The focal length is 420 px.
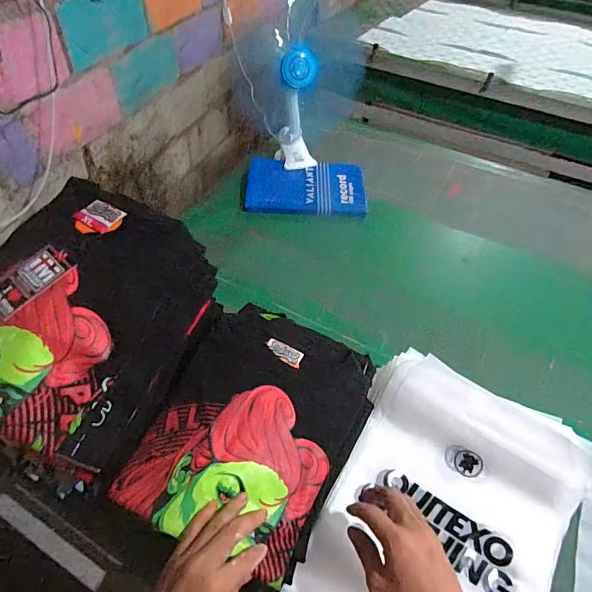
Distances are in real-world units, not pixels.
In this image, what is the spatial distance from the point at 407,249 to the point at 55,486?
761mm

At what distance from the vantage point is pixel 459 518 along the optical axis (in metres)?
0.542

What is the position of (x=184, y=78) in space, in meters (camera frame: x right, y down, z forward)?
(-0.552, -1.081, 2.093)

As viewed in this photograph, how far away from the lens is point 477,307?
83.3cm

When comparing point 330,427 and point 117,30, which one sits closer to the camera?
point 330,427

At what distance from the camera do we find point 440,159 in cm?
120.4

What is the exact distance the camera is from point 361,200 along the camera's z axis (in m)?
1.025

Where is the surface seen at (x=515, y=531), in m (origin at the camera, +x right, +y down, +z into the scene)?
(0.277, 0.296, 0.530)

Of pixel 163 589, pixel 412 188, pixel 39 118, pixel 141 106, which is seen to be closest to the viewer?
pixel 163 589

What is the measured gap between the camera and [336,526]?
53.0 cm

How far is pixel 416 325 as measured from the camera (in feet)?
2.611

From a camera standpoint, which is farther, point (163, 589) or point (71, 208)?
point (71, 208)

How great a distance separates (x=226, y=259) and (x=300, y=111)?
1.565ft

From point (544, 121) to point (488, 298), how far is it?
1.345 metres

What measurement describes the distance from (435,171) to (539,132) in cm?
95.2

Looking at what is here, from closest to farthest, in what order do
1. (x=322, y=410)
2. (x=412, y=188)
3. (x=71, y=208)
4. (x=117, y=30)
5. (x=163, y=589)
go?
(x=163, y=589) < (x=71, y=208) < (x=322, y=410) < (x=412, y=188) < (x=117, y=30)

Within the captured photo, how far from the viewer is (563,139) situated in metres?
1.782

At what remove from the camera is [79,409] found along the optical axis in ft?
1.429

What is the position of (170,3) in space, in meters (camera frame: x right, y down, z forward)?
(-0.546, -1.274, 1.835)

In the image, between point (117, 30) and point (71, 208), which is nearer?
point (71, 208)

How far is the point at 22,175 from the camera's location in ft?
4.469

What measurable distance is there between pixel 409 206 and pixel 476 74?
115.0 centimetres

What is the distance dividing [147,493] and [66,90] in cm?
156.5
